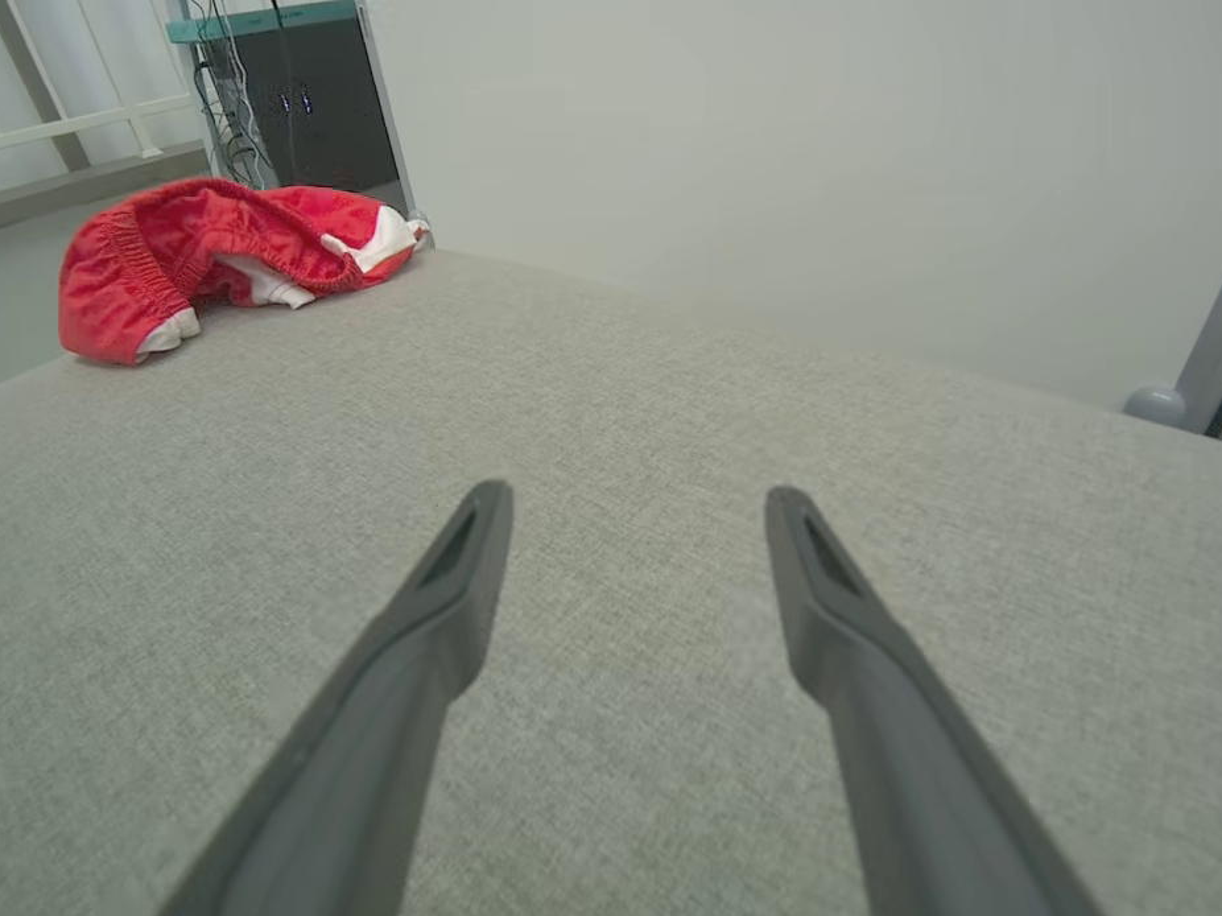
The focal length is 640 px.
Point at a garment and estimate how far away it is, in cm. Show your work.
Pixel: (213, 256)
Edges: (58, 304), (376, 200)
Size in pixels = √((376 - 58)² + (304 - 200)²) = 335 px
Actual size ≈ 21.1 cm
Distance = focal length · actual size / size in pixels = 640 · 21.1 / 335 = 40.3 cm
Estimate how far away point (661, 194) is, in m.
0.69
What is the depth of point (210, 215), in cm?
37.3
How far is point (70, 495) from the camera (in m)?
0.25
